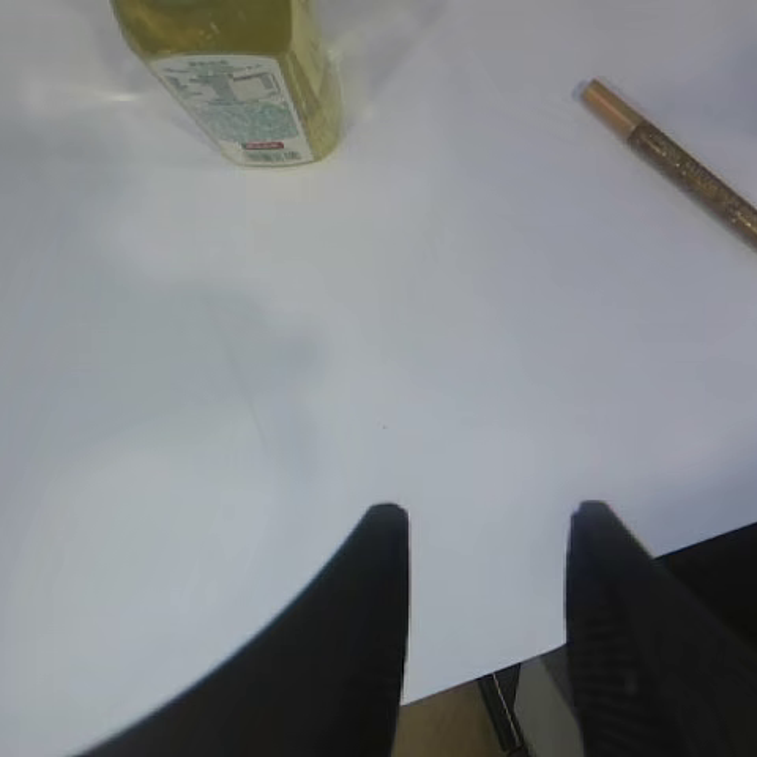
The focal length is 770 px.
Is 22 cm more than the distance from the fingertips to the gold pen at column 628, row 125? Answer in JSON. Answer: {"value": false}
